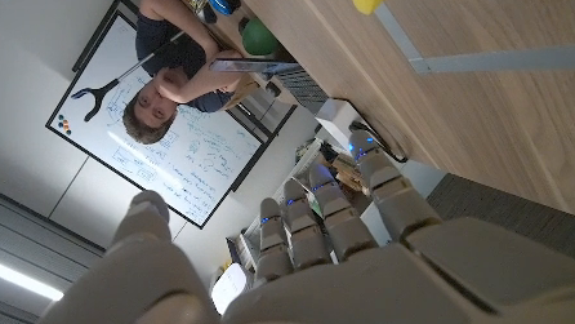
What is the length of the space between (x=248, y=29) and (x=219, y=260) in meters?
2.247

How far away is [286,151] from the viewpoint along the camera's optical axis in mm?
2490

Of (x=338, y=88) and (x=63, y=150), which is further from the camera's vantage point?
(x=63, y=150)

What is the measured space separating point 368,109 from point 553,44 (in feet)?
0.979

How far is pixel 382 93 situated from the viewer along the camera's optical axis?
1.406ft

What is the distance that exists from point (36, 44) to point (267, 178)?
1.832 m

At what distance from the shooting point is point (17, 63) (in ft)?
5.670

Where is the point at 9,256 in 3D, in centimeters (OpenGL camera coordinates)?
(-169.4, -52.2, -150.0)

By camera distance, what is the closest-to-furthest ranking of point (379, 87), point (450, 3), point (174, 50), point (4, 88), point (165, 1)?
point (450, 3)
point (379, 87)
point (165, 1)
point (174, 50)
point (4, 88)

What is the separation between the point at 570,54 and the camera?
0.690ft

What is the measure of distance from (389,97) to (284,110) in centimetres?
187.0

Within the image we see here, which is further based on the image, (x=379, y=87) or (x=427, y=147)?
(x=427, y=147)

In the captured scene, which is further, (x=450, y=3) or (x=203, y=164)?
(x=203, y=164)

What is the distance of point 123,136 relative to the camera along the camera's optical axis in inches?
71.62

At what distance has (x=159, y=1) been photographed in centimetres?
103.9

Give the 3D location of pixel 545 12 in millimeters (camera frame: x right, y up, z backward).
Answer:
(150, 79, -199)

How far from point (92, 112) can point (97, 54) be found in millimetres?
749

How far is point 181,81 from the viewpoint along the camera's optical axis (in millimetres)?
1230

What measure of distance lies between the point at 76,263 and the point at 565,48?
244.8cm

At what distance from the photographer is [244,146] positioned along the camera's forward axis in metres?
2.137

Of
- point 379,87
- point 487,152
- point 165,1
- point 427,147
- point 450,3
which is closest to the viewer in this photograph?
point 450,3

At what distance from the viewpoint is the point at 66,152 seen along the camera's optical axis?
192.2 cm

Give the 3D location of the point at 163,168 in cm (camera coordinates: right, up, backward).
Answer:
(-89.6, -4.4, -195.7)
